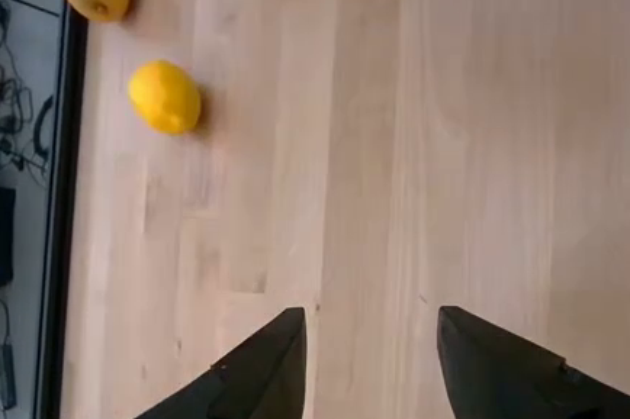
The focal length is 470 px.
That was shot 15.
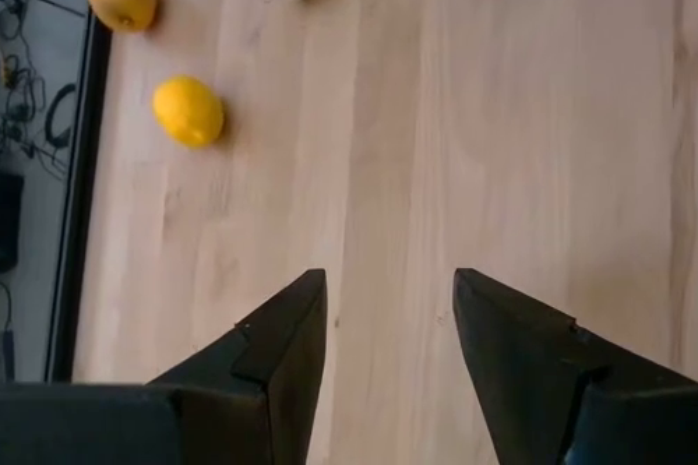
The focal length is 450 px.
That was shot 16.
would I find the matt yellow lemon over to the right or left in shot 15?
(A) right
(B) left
(B) left
